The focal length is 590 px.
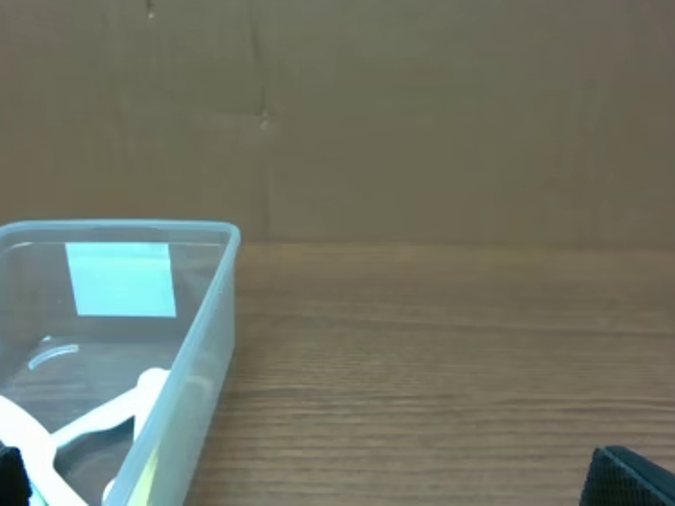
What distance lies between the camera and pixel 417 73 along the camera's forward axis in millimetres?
567

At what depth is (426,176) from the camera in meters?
0.609

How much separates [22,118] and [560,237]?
58.0cm

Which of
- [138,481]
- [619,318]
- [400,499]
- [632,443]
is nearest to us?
[138,481]

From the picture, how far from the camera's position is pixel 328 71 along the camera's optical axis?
0.569 metres

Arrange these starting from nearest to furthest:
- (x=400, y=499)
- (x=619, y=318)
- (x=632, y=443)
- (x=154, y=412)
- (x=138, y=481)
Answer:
1. (x=138, y=481)
2. (x=154, y=412)
3. (x=400, y=499)
4. (x=632, y=443)
5. (x=619, y=318)

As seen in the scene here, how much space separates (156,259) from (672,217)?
0.509m

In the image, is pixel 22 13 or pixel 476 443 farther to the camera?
pixel 22 13

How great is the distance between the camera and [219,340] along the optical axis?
1.244 feet

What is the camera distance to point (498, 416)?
385mm

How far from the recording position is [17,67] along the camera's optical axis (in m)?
0.577

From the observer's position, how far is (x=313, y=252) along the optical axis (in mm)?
614

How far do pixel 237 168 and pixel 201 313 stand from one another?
32.6 cm

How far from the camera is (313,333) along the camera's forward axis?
475 mm

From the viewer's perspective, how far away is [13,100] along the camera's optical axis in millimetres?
592

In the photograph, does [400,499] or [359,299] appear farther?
[359,299]

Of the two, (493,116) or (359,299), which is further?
(493,116)

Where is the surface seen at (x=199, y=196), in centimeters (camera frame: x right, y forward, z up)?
(-14.9, 62.9, 6.2)

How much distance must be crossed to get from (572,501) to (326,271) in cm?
31.0

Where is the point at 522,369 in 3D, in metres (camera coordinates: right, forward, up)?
(0.132, 0.430, -0.084)

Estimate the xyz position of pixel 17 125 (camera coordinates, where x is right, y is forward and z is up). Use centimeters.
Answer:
(-34.1, 60.3, 13.6)

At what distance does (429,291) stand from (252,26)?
29.9cm

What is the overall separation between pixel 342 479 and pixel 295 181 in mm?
353
